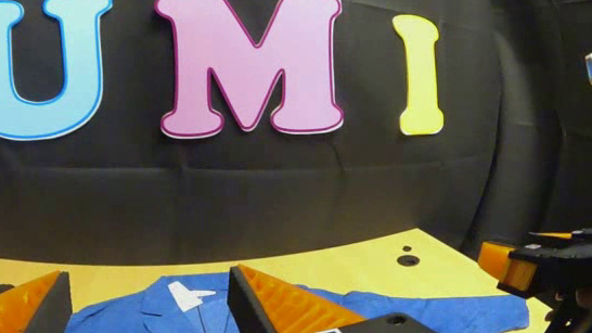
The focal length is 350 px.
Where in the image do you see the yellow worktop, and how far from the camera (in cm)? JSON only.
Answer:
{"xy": [371, 265], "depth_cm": 77.2}

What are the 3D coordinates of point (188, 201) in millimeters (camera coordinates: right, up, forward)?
(-209, -80, 658)

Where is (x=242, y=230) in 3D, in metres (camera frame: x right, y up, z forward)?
(-0.107, -0.154, 0.726)

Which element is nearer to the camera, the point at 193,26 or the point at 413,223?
the point at 193,26

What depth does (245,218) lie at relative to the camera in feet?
2.361

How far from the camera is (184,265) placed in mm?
710

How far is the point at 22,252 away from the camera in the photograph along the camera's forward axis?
56.5 centimetres

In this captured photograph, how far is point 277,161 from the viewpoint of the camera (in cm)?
69.7

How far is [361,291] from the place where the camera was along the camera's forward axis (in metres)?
0.670

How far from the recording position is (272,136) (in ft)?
2.221

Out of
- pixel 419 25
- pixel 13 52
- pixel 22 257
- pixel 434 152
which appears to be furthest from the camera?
pixel 434 152

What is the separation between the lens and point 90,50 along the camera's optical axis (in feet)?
1.630

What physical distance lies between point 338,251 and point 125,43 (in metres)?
0.700

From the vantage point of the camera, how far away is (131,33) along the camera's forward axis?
0.523 metres

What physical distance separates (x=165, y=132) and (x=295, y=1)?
389 mm

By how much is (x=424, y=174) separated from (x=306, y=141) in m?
0.374

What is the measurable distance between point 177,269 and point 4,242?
396mm

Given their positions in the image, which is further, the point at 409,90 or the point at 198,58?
the point at 409,90
